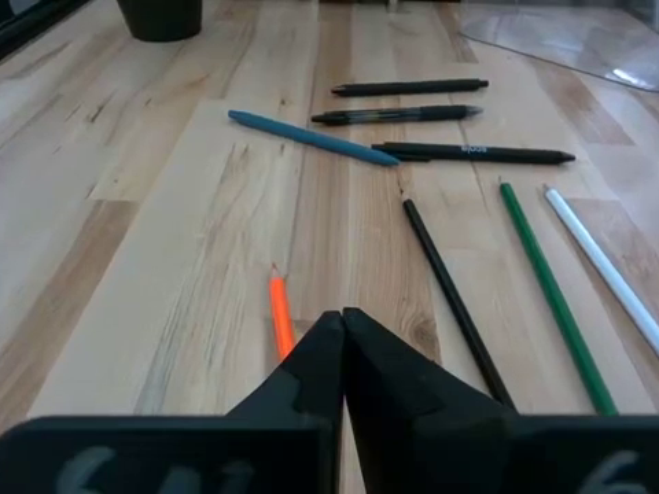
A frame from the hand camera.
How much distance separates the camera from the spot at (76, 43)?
Maybe 474 mm.
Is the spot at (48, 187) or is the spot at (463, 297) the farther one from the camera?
That would be the spot at (48, 187).
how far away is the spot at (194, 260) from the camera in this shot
Estimated at 244 mm.
